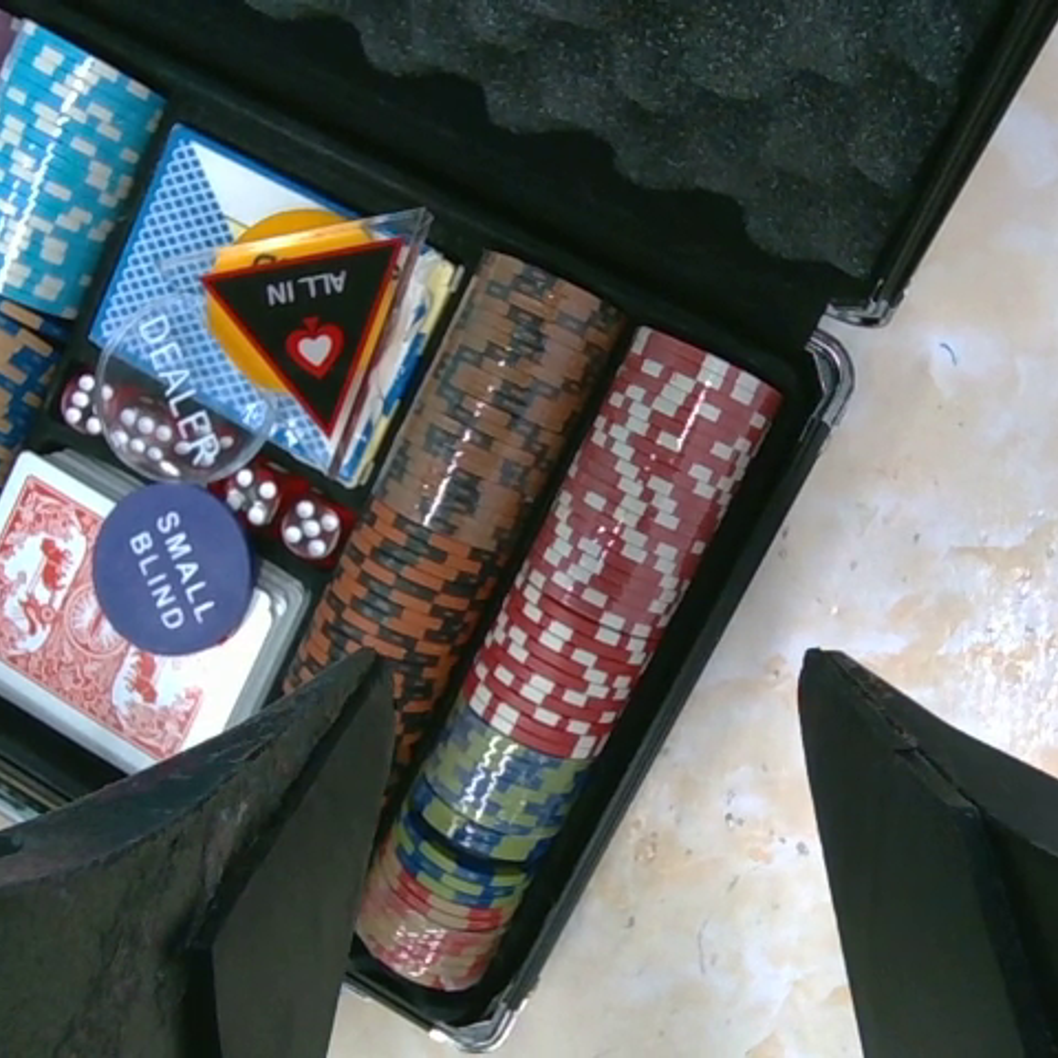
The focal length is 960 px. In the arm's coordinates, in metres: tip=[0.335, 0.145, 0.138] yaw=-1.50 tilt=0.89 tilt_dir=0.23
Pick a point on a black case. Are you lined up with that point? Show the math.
Black case: pixel (389, 142)
Spot straight below the gripper: (672, 623)
Error right in the image ≈ -0.071 m
Error up in the image ≈ 0.119 m
Image right, in the arm's axes = (cos(yaw), sin(yaw)) = (cos(-1.50), sin(-1.50)) = (0.071, -0.997)
Image up, in the arm's axes = (-sin(yaw), cos(yaw)) = (0.997, 0.071)
Move = error right × image right + error up × image up = -0.071 × (0.071, -0.997) + 0.119 × (0.997, 0.071) = (0.114, 0.079) m
Goal = tip + move = (0.335, 0.145) + (0.114, 0.079) = (0.449, 0.224) m
Length of the move = √(0.114² + 0.079²) = 0.139 m
Lined up (within 0.02 m)? 0.139 ≥ 0.02, so no
